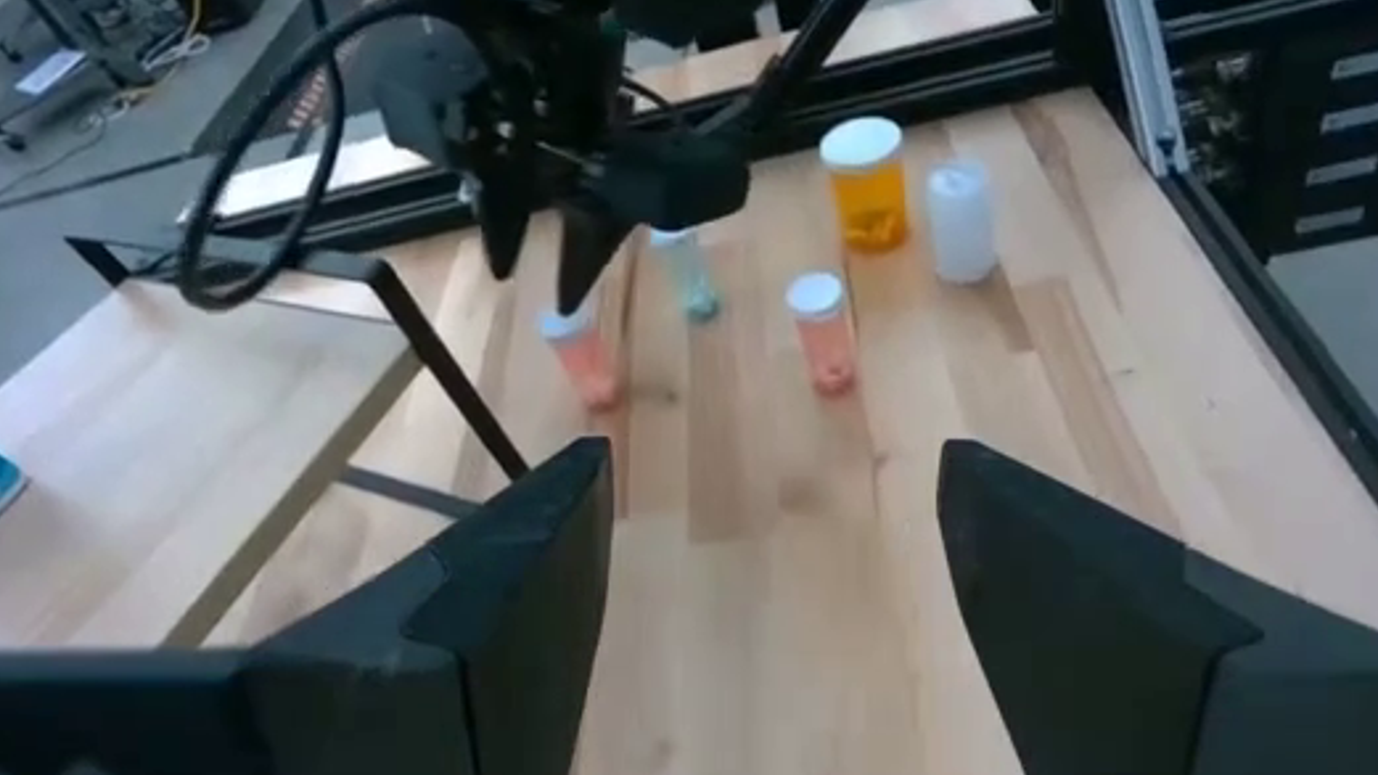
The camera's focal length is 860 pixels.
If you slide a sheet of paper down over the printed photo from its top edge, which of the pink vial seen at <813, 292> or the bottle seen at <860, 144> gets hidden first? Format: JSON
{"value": "the bottle"}
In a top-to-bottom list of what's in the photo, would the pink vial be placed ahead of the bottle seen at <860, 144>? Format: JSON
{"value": "no"}
